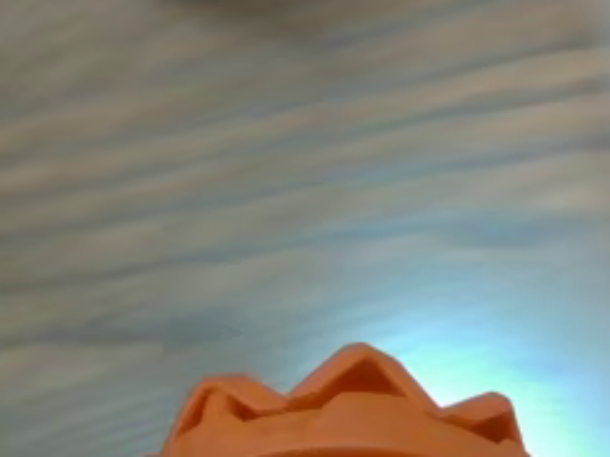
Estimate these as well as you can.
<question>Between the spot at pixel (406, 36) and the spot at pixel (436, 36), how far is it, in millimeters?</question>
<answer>Around 7 millimeters.</answer>
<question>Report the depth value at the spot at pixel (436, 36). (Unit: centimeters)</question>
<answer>Around 19.9 centimeters.</answer>
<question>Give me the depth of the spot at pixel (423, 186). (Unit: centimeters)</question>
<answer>Around 20.7 centimeters.</answer>
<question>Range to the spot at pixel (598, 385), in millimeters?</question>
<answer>Around 218 millimeters.</answer>
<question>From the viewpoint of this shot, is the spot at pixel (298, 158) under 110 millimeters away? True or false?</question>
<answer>False.</answer>
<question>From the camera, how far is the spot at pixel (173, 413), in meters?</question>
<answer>Around 0.224 meters.</answer>
